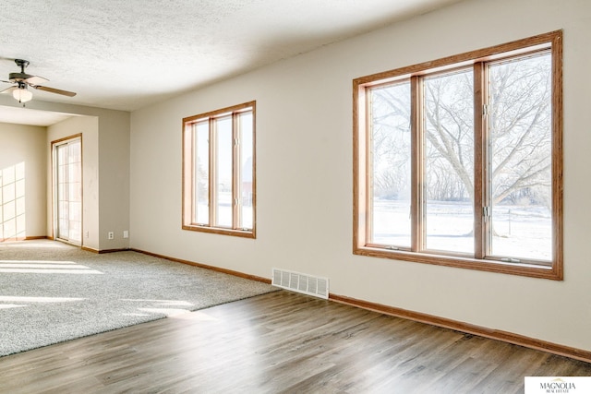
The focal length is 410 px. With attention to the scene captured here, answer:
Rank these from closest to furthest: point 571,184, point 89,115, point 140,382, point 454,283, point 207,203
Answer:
point 140,382, point 571,184, point 454,283, point 207,203, point 89,115

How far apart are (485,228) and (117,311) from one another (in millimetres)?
3321

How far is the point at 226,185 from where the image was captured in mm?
5836

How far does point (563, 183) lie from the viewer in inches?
111

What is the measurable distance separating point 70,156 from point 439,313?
8.00 m

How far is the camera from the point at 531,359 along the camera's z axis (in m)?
2.71

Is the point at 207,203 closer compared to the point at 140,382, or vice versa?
the point at 140,382

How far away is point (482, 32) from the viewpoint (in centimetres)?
320

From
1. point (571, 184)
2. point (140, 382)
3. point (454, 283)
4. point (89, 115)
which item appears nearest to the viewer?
point (140, 382)

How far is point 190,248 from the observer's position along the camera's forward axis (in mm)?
6254

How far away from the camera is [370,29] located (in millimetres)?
3891

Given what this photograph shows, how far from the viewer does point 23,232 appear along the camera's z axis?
905 cm

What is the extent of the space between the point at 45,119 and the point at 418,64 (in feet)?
25.8

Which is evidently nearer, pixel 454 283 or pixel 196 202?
pixel 454 283

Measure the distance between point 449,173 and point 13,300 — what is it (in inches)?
173

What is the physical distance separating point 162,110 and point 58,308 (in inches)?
154

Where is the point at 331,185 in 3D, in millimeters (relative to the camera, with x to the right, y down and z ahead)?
(379, -125, 4254)

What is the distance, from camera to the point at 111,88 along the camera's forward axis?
19.6 ft

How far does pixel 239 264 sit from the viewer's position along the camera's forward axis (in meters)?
5.38

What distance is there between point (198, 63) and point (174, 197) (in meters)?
2.51

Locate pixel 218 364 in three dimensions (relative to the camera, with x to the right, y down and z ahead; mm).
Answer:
(-495, 1079, 2627)

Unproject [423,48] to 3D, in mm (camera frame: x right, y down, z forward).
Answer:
(1112, -1293, 3561)

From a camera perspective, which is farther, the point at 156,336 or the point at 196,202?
the point at 196,202
